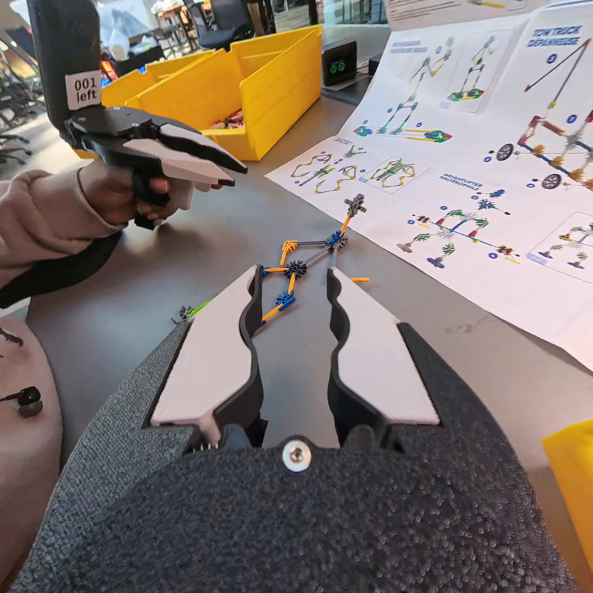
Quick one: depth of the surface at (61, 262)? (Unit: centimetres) It's 30.6 cm away.
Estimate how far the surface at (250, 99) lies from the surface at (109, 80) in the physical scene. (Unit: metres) About 2.169 m.
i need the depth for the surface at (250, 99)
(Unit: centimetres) 34.2 cm or so.
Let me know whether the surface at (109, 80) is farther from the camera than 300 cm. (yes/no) No
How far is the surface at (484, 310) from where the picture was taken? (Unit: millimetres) The depth is 184 mm.
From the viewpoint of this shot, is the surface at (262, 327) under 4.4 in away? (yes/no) No
